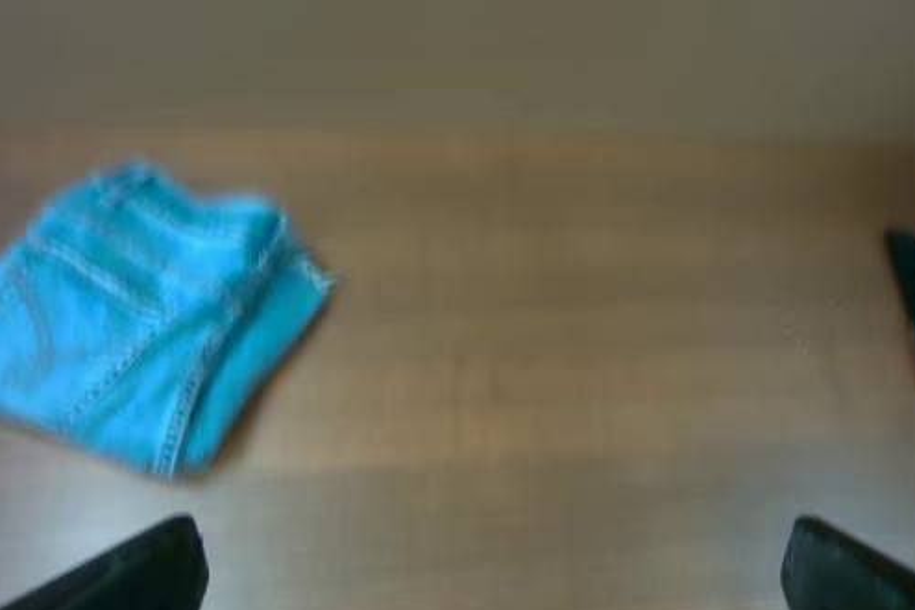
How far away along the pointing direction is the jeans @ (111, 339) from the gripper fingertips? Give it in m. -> 0.318 m
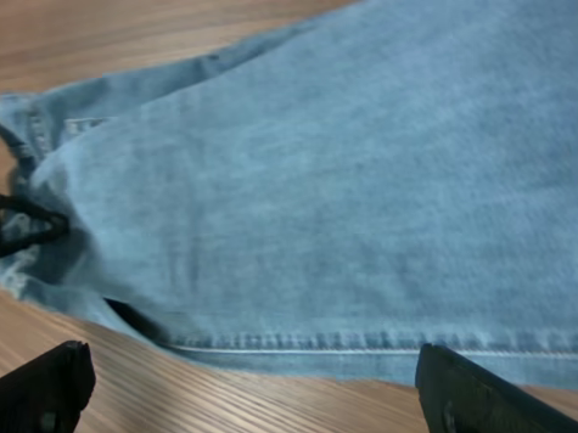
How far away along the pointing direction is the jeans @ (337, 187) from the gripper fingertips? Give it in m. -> 0.161 m
